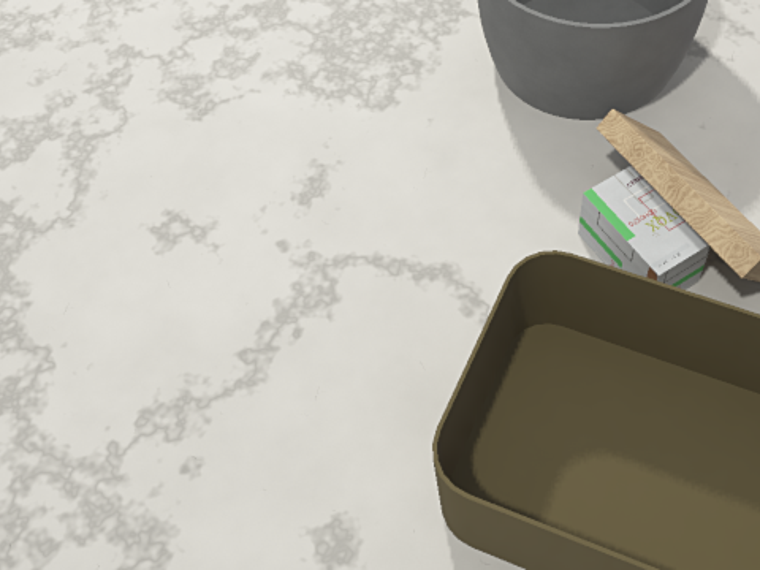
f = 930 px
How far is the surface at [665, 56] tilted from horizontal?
85 degrees.

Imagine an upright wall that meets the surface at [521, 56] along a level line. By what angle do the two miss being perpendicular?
85 degrees.

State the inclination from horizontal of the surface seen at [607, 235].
90 degrees.

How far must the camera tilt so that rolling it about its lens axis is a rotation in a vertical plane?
58 degrees.

